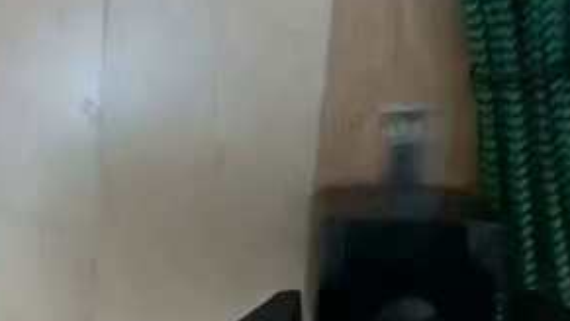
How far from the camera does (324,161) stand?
0.426 feet

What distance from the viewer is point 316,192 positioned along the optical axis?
5.15 inches

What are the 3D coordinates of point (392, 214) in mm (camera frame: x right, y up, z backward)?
(19, -9, -107)

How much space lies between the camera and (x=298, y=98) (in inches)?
5.07

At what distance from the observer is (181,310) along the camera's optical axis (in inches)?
5.32

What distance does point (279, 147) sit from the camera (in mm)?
130

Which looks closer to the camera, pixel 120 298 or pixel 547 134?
pixel 547 134

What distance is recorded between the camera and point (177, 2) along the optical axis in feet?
0.419

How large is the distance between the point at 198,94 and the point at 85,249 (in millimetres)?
40

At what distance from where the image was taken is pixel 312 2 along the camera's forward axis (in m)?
0.127

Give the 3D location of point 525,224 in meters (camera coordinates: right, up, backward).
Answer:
(0.046, -0.012, -0.117)

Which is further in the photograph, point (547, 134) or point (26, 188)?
point (26, 188)

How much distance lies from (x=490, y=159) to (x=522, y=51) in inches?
0.83

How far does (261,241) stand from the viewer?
0.133 meters

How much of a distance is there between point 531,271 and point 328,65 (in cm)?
5.7

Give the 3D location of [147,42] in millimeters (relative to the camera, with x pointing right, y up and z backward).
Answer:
(-26, 23, -129)

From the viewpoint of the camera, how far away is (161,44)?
0.129m

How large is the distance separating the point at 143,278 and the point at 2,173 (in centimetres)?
3.5

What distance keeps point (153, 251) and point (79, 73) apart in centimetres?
3.8

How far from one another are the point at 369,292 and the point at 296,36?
0.174 feet
